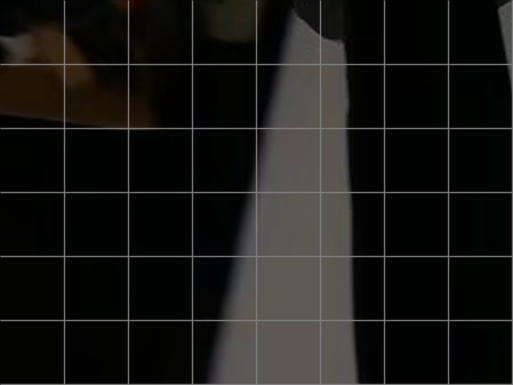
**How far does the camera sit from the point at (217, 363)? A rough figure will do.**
49 centimeters

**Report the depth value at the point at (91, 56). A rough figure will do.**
91 centimeters

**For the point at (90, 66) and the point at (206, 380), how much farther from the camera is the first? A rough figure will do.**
44 centimeters

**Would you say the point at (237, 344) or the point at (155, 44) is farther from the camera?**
the point at (155, 44)

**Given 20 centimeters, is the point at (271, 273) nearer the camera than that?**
no

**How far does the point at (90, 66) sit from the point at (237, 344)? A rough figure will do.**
52 centimeters

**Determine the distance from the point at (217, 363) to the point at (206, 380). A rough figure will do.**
1 centimeter

